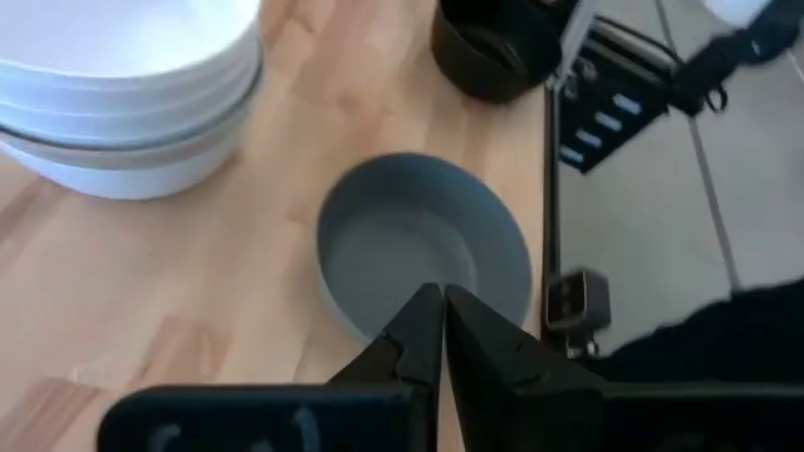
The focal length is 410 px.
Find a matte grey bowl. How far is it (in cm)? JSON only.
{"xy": [417, 226], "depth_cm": 36.2}
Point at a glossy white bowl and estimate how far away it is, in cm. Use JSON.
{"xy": [32, 94], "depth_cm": 17.7}
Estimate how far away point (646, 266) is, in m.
1.55
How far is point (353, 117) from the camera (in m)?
0.40
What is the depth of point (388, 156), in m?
0.31
